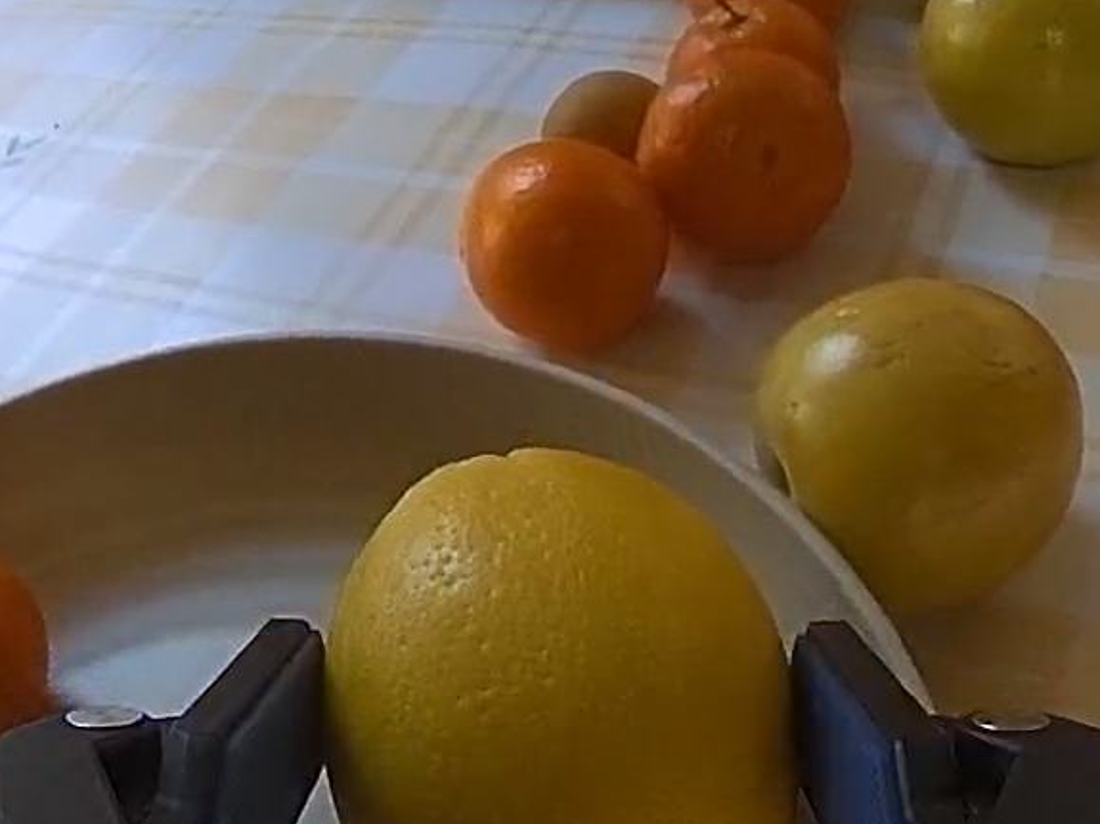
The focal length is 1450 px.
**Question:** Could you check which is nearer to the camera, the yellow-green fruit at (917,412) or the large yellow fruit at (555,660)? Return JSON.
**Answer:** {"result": "large yellow fruit"}

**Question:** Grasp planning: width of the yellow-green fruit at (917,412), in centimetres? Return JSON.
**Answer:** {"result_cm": 4.1}

